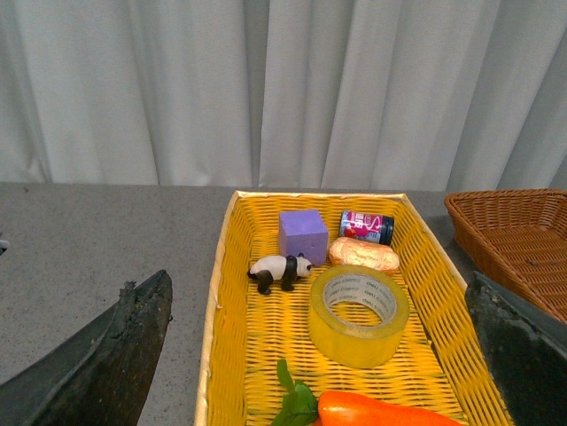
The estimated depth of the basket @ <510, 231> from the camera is 60.6 centimeters.
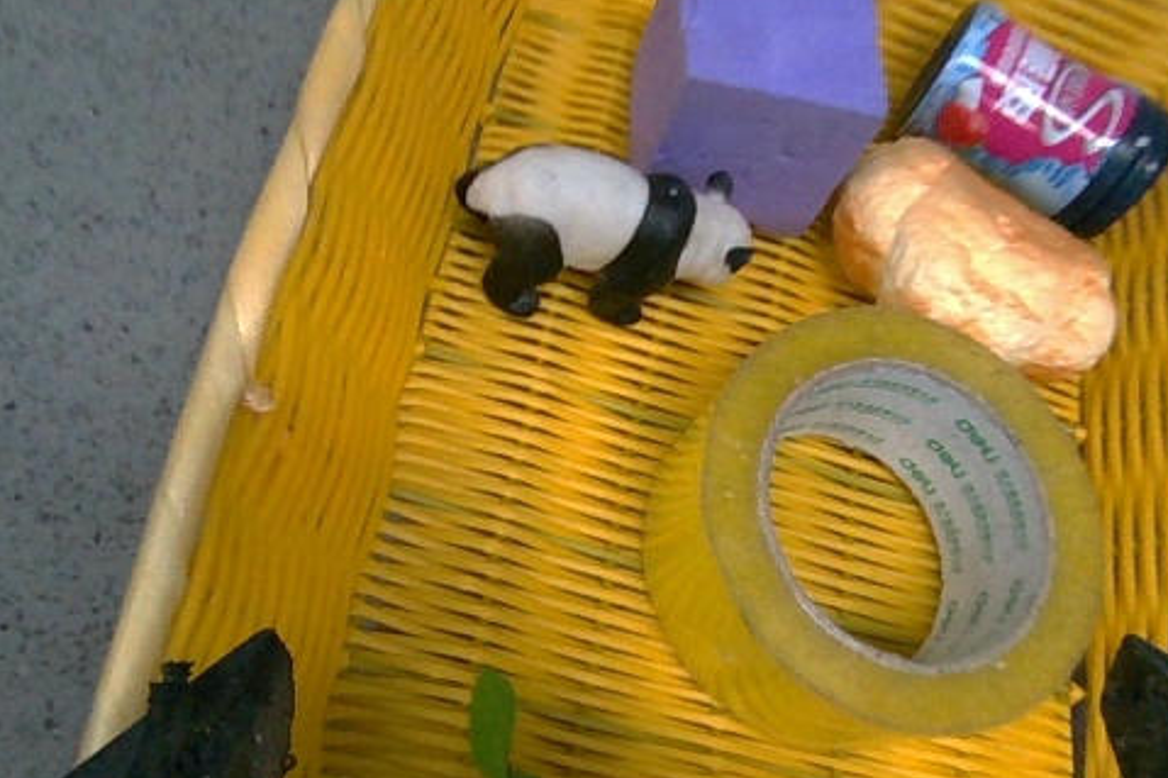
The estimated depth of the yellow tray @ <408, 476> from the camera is 25.9 centimeters.
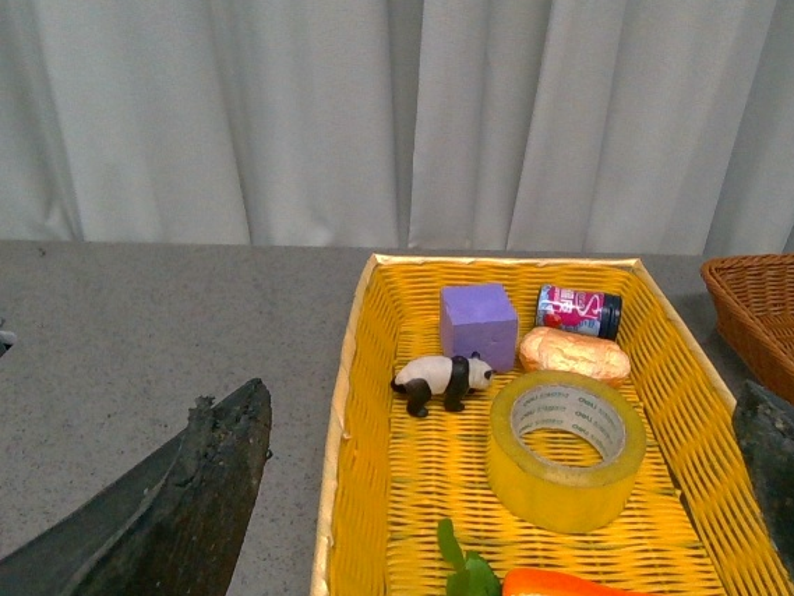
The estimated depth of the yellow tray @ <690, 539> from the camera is 38.0 centimeters.
